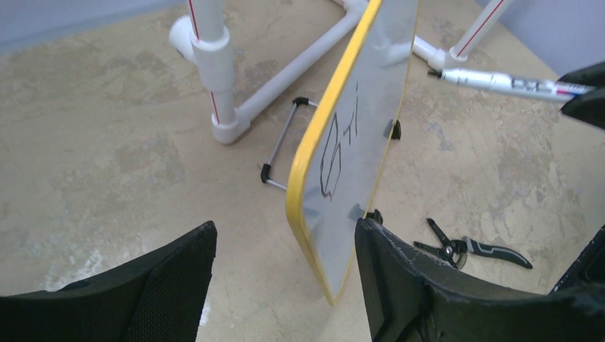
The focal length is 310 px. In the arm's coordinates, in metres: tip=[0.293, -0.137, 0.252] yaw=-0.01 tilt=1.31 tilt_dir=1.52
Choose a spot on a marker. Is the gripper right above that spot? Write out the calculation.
Marker: pixel (555, 92)
Spot straight below the gripper: (290, 223)
Offset right in the image ≈ 0.136 m
Offset up in the image ≈ 0.066 m
Image right, in the arm's axes = (cos(yaw), sin(yaw)) = (cos(-0.01), sin(-0.01)) = (1.000, -0.010)
Image up, in the arm's axes = (-sin(yaw), cos(yaw)) = (0.010, 1.000)
Move = offset right × image right + offset up × image up = 0.136 × (1.000, -0.010) + 0.066 × (0.010, 1.000) = (0.137, 0.065) m
Goal = tip + move = (0.293, -0.137) + (0.137, 0.065) = (0.430, -0.072) m
Distance to move = √(0.137² + 0.065²) = 0.152 m
Lined up (within 0.02 m)? 0.152 ≥ 0.02, so no
